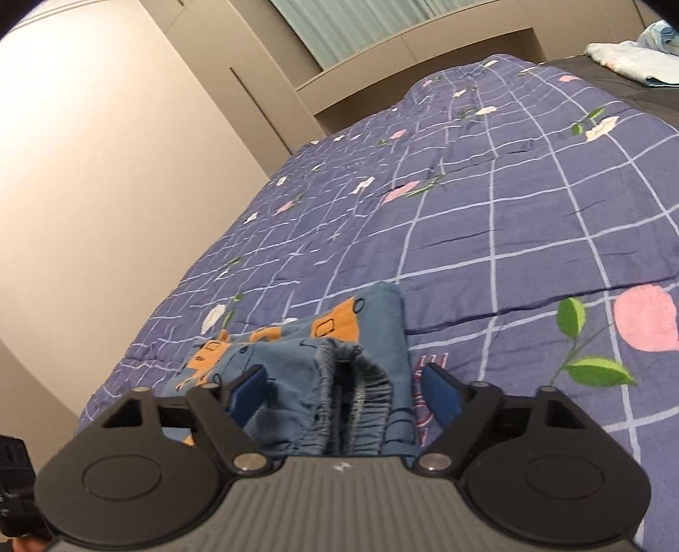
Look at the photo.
| the bunched waistband seen at [352, 382] depth | 0.13 m |
| camera distance pixel [590, 185] minus pixel [486, 536] | 0.14 m |
| farther from lens, pixel [232, 35] or pixel [258, 150] | pixel [258, 150] |
| distance between the bunched waistband seen at [352, 382] and pixel [326, 38] | 2.35 m |
